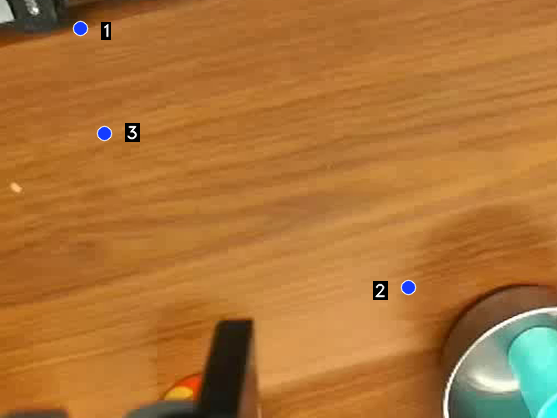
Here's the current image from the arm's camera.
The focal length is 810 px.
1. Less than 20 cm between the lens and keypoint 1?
Nope.
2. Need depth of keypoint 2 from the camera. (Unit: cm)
~49.9 cm.
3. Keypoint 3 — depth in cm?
~43.8 cm.
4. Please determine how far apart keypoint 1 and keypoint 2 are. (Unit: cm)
~24.0 cm.
